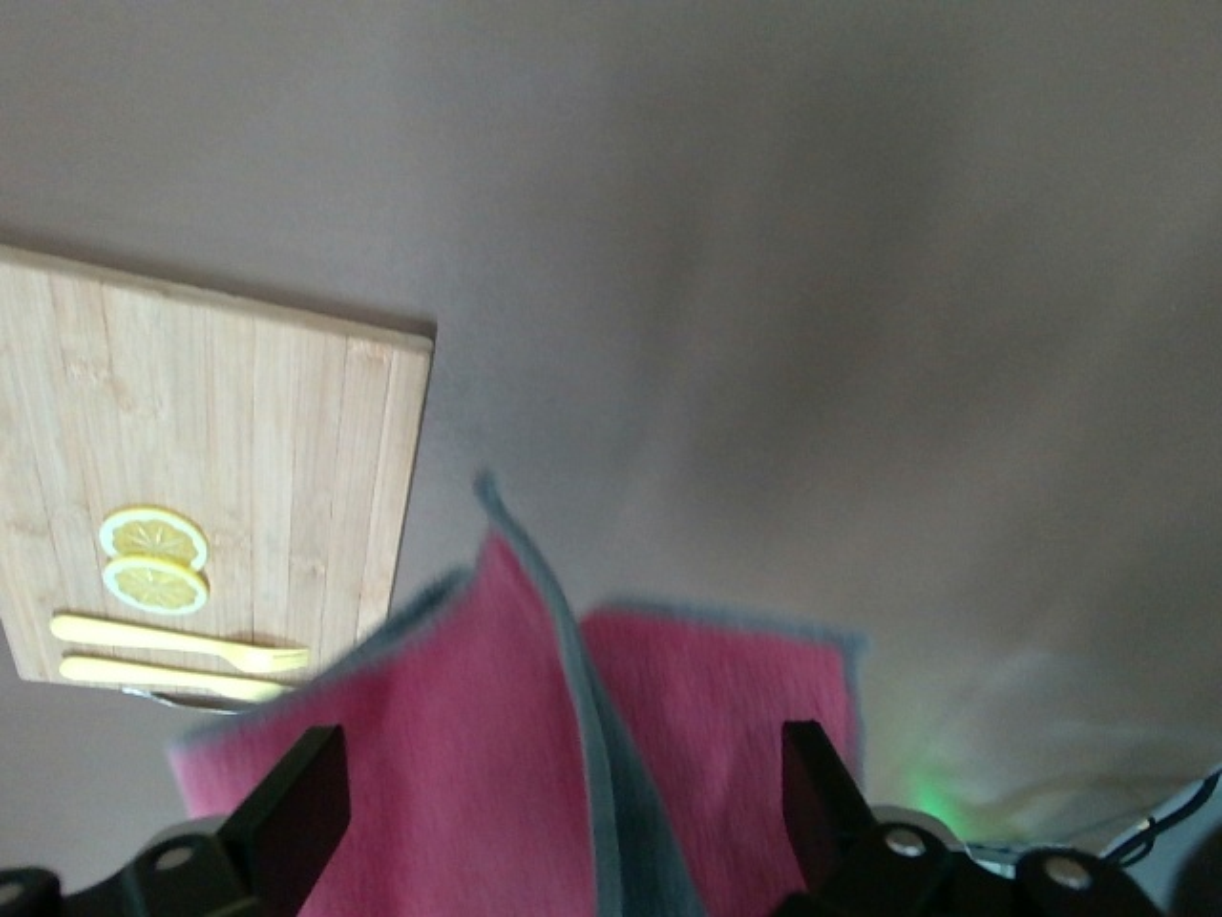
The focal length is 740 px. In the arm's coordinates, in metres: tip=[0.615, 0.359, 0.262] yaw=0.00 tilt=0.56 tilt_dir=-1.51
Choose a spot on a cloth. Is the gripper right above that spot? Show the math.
Cloth: pixel (548, 765)
Spot straight below the gripper: (566, 622)
Error right in the picture ≈ -0.005 m
Error up in the picture ≈ -0.013 m
Picture right, in the arm's axes = (cos(yaw), sin(yaw)) = (cos(0.00), sin(0.00)) = (1.000, 0.000)
Picture up, in the arm's axes = (-sin(yaw), cos(yaw)) = (0.000, 1.000)
Move = error right · picture right + error up · picture up = -0.005 · (1.000, 0.000) + (-0.013) · (0.000, 1.000) = (-0.005, -0.013) m
Goal = tip + move = (0.615, 0.359) + (-0.005, -0.013) = (0.610, 0.346) m
Length of the move = √((-0.005)² + (-0.013)²) = 0.014 m
Lined up (within 0.02 m)? 0.014 < 0.02, so yes
